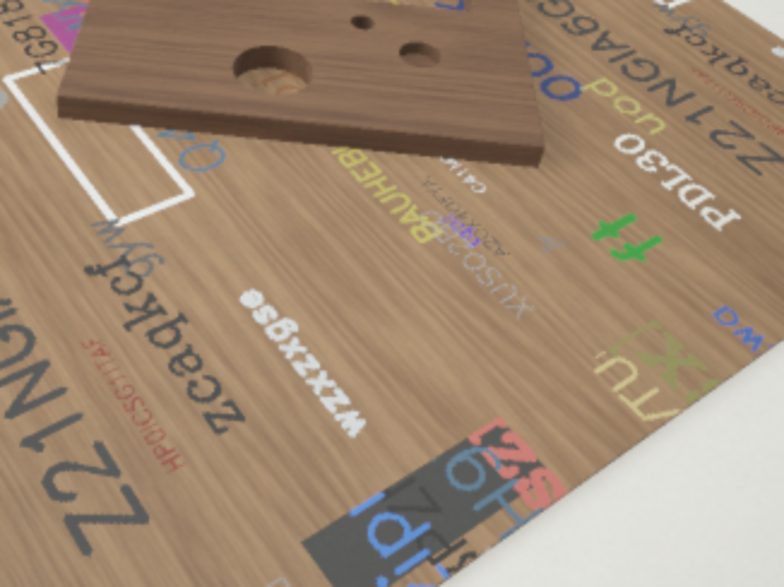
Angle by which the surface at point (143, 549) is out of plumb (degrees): 90°
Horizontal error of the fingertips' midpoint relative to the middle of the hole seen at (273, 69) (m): 0.169 m
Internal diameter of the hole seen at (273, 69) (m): 0.023 m
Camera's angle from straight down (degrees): 41°
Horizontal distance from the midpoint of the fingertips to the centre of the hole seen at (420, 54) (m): 0.184 m
